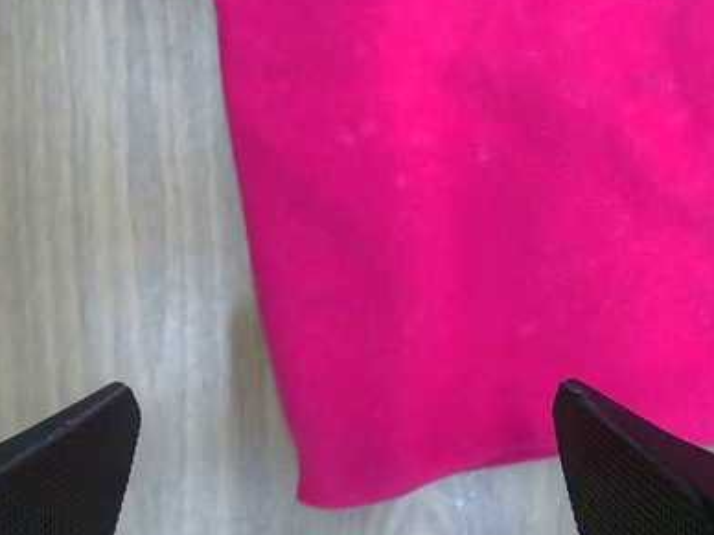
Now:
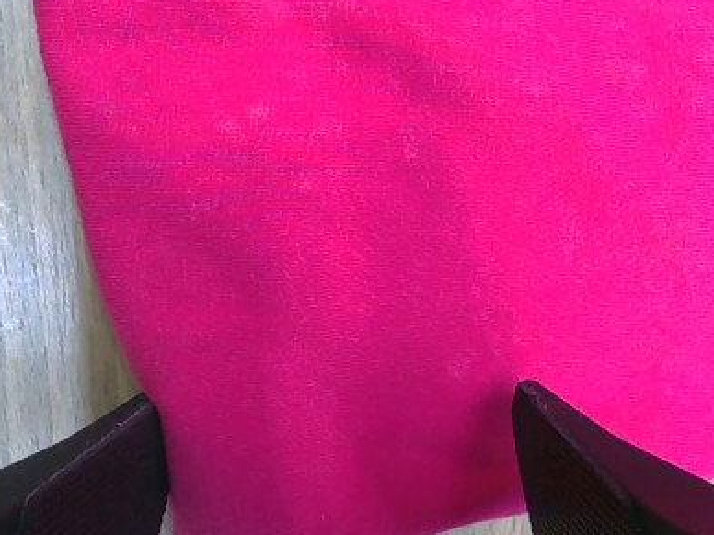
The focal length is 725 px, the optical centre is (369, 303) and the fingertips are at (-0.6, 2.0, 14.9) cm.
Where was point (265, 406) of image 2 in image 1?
[367, 346]
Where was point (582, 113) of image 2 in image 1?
[623, 119]
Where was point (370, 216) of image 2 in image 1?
[452, 204]
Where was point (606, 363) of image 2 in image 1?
[658, 331]
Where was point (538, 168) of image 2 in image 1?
[588, 165]
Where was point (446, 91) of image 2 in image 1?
[511, 106]
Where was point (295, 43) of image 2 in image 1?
[397, 74]
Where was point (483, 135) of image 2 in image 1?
[541, 140]
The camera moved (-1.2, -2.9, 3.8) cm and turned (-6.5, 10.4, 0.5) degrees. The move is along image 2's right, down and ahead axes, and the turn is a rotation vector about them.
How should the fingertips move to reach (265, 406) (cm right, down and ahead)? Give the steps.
In image 1: (367, 346)
Lens distortion: small
With the camera's turn undone = (367, 346) rotated by (6.5, -10.4, -0.5) degrees = (234, 264)
Parallax in y = 264 − 406 = -142 px
Pixels from centre = 264 − 303 = -39 px
Depth = (focal length × move down − pixels from centre × move ahead) / parallax = (725 × (-2.9) − (-39) × 3.8) / (-142) = (-2102.5 − (-148.2)) / (-142) = -1954.3 / (-142) = 13.8 cm
Right of the camera = (x − centre x) × depth / focal length = (265 − 369) × 13.8 / 725 = -2.0 cm
Down from the camera = (y − centre y) × depth / focal length = (406 − 303) × 13.8 / 725 = 2.0 cm
Offset = (right, down, depth) − fingertips = (-2.0, 2.0, 13.8) − (-0.6, 2.0, 14.9) = (-1.4, 0.0, -1.1) cm
Between the fingers? yes
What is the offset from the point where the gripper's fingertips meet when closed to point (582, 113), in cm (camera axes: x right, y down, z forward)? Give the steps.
In image 1: (623, 119)
Lens distortion: small
With the camera's turn undone = (623, 119) rotated by (6.5, -10.4, -0.5) degrees = (487, 37)
Parallax in x = 487 − 582 = -95 px
Pixels from centre = 487 − 369 = 118 px
Depth = (focal length × move right − pixels from centre × move ahead) / parallax = (725 × (-1.2) − 118 × 3.8) / (-95) = (-870 − 448.4) / (-95) = -1318.4 / (-95) = 13.9 cm
Right of the camera = (x − centre x) × depth / focal length = (582 − 369) × 13.9 / 725 = 4.1 cm
Down from the camera = (y − centre y) × depth / focal length = (113 − 303) × 13.9 / 725 = -3.6 cm
Offset = (right, down, depth) − fingertips = (4.1, -3.6, 13.9) − (-0.6, 2.0, 14.9) = (4.7, -5.6, -1.0) cm
Between the fingers? no
